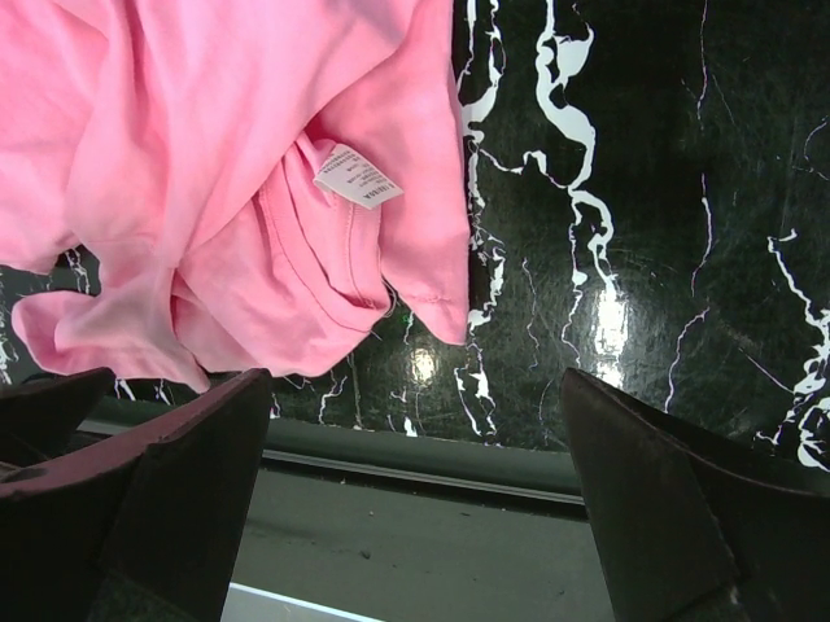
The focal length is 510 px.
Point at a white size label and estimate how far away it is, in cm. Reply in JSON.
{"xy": [346, 174], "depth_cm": 22.4}
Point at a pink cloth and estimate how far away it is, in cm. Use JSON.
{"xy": [171, 126], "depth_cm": 24.3}
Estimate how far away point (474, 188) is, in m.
0.246
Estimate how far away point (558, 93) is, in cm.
22.0
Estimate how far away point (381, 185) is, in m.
0.228
